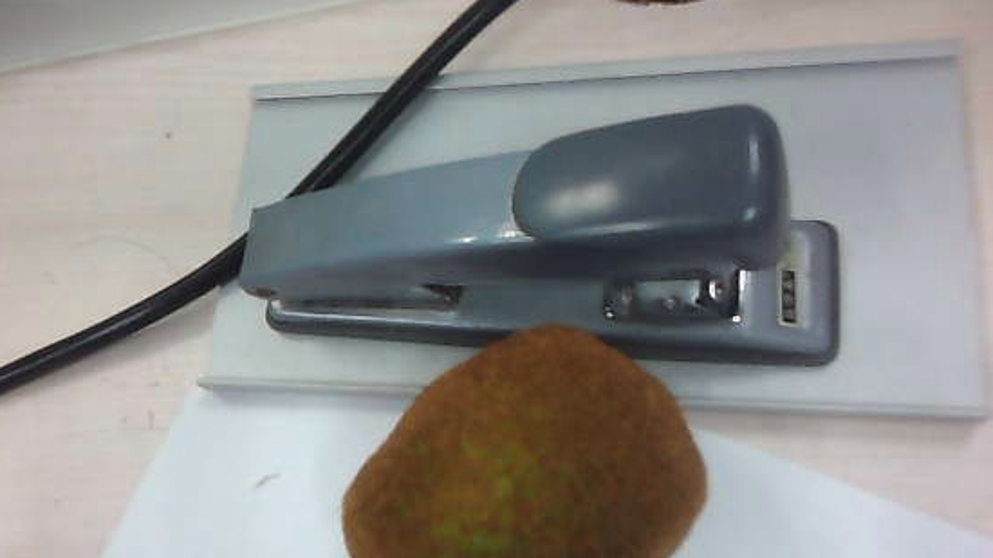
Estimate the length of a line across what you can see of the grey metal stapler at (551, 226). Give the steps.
Physical size ≈ 13.3 cm
Opposite edges: (254, 215), (835, 237)
Size in the image = √((835 − 254)² + (237 − 215)²) = 581 px
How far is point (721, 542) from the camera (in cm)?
17.8
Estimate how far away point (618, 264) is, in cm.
15.5
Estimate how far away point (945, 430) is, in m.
0.173
